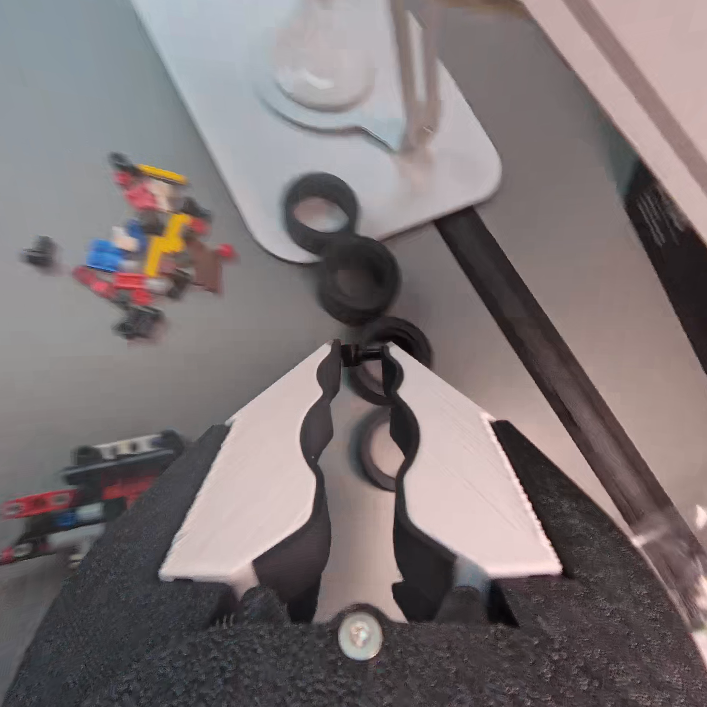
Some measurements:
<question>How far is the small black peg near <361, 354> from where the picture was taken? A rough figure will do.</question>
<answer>Depth: 18 cm.</answer>
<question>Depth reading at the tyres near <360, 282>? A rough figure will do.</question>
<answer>23 cm, roughly.</answer>
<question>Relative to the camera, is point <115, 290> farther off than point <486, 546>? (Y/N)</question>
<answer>Y.</answer>
